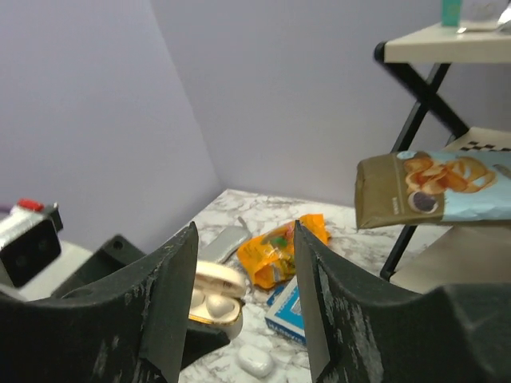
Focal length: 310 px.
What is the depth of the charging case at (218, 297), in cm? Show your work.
Physical size ≈ 4.1 cm
Opposite edges: (214, 327), (224, 265)
Apparent size = √((224 − 214)² + (327 − 265)²) = 63 px
Depth = focal length × physical size / apparent size = 310 × 4.1 / 63 = 20.2 cm
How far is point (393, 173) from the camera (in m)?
0.423
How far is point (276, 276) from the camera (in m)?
0.646
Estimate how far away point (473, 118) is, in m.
0.571
